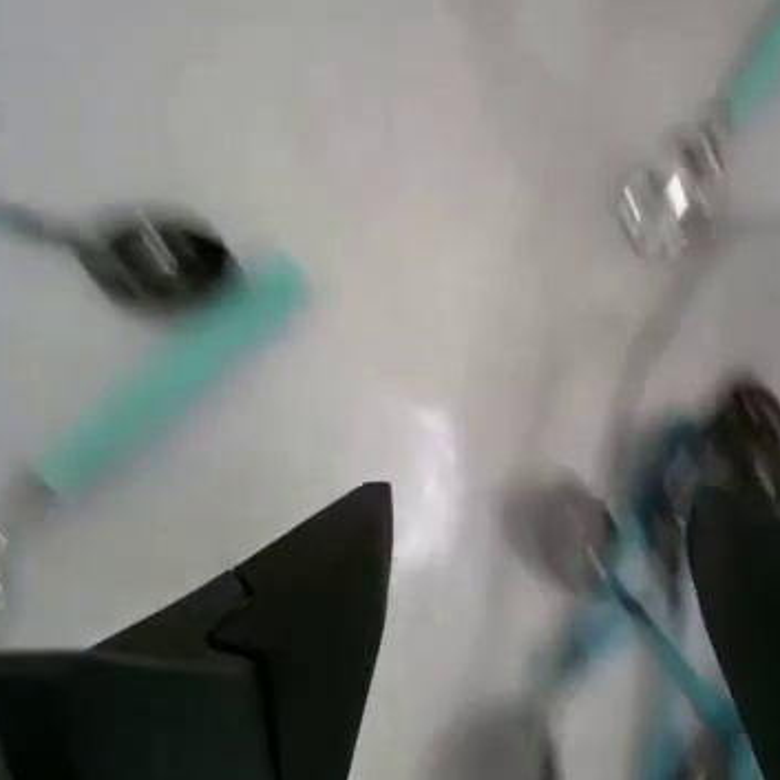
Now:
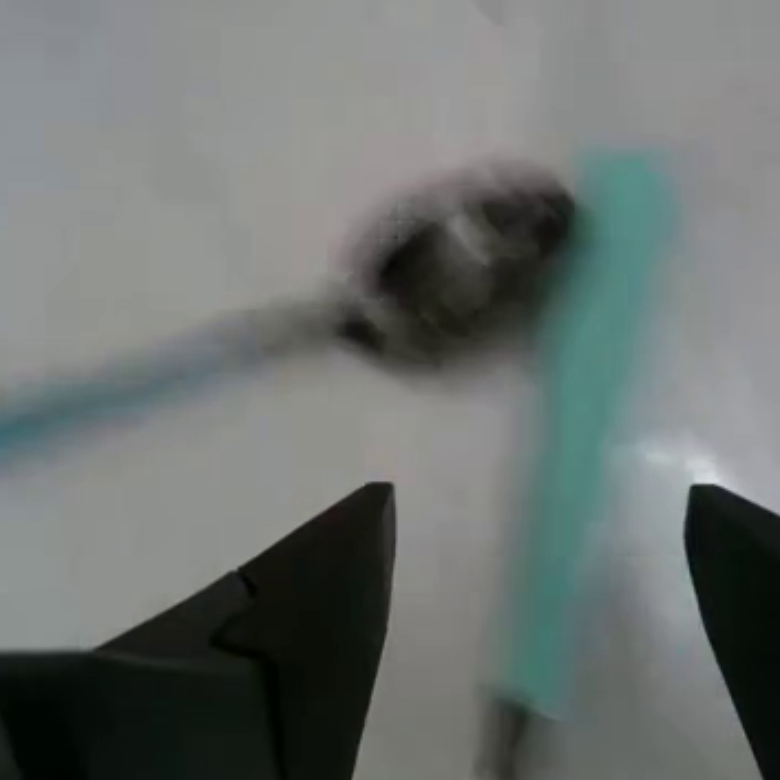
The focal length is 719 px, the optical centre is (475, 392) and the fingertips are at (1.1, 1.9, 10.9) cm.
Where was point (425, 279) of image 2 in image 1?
[138, 255]
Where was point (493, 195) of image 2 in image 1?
[191, 232]
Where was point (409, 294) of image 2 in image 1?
[127, 256]
